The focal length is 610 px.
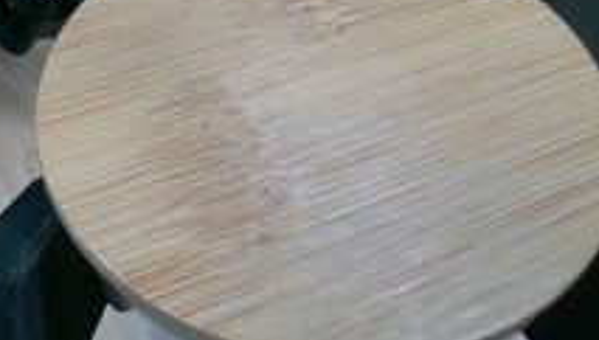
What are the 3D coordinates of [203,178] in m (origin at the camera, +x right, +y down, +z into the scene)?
(-0.009, 0.001, 0.055)

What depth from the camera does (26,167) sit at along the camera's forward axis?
186mm

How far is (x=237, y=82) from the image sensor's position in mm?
61

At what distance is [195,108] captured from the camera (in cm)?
5.9

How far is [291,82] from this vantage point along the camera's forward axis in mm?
61

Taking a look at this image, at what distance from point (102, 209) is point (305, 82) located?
2.3 centimetres

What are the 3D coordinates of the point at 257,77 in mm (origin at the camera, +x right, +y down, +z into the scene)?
(-4, -9, 61)

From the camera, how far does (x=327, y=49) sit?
0.06 metres

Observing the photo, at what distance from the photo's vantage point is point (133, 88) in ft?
0.20

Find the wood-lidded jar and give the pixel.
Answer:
(330, 141)

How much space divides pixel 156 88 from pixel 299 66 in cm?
1.5

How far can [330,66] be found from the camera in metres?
0.06

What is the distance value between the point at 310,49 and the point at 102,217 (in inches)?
1.09

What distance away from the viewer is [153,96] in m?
0.06
